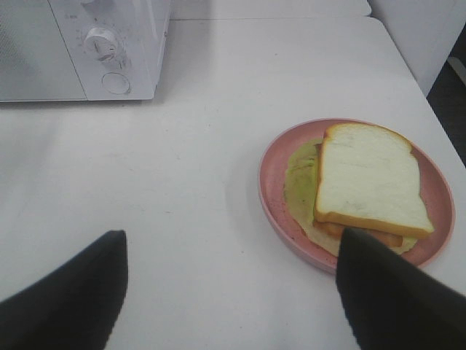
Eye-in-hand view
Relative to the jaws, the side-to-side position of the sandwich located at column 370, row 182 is 15 cm to the right.
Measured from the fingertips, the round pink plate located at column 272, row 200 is 30 cm away.
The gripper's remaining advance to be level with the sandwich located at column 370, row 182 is 24 cm.
